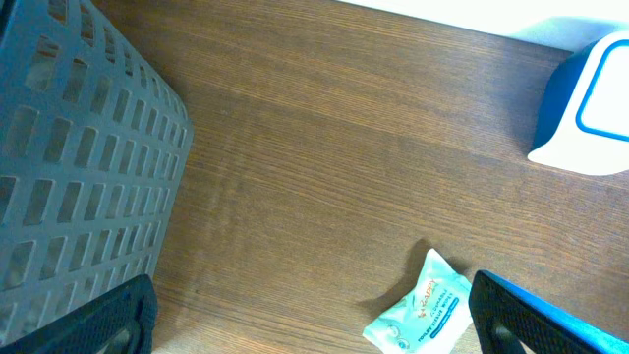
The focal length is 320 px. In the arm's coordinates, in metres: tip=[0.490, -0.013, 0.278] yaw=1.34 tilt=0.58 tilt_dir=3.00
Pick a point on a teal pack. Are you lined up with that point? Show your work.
Teal pack: pixel (420, 327)
Going straight down, the gripper lands at: (327, 235)
Offset right in the picture ≈ 0.100 m
Offset up in the picture ≈ -0.095 m
Picture right, in the arm's axes = (cos(yaw), sin(yaw)) = (cos(1.34), sin(1.34)) = (0.229, 0.973)
Picture up, in the arm's axes = (-sin(yaw), cos(yaw)) = (-0.973, 0.229)
Move = offset right · picture right + offset up · picture up = 0.100 · (0.229, 0.973) + (-0.095) · (-0.973, 0.229) = (0.115, 0.076) m
Target = tip + move = (0.490, -0.013) + (0.115, 0.076) = (0.605, 0.063) m
Distance to move = √(0.115² + 0.076²) = 0.138 m
Lined up (within 0.02 m)? 0.138 ≥ 0.02, so no
